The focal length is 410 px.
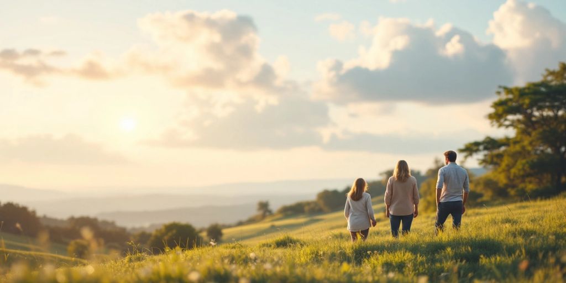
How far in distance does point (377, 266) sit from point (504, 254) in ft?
7.67

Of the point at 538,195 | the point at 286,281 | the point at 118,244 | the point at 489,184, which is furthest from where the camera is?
the point at 118,244

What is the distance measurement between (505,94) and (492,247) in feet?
109

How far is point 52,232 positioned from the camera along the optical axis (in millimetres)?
57062

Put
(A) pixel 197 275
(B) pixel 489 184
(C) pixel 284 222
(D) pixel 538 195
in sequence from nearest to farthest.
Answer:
(A) pixel 197 275 < (D) pixel 538 195 < (B) pixel 489 184 < (C) pixel 284 222

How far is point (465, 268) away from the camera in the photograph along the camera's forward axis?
6.80m

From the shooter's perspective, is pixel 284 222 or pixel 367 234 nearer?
pixel 367 234

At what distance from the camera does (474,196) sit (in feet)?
145

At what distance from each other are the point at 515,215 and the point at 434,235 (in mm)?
6086

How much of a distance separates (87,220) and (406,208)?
70.9 m

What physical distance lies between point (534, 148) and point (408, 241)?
1298 inches

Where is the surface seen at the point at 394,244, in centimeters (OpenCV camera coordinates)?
(242, 221, 875)

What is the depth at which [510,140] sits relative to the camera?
36.5m

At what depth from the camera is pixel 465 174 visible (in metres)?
10.6

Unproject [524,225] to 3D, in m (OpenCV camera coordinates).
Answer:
(5.60, 1.96, 9.41)

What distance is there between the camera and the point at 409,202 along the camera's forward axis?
1077 cm

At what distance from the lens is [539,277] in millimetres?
5531

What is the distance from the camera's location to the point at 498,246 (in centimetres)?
771

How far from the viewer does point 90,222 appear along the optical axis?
6938 centimetres

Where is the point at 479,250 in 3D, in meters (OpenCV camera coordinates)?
(3.68, 2.05, 7.60)

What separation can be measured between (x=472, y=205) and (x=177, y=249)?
123 ft

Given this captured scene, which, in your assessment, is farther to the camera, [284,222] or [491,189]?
[284,222]

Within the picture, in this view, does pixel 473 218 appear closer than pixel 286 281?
No
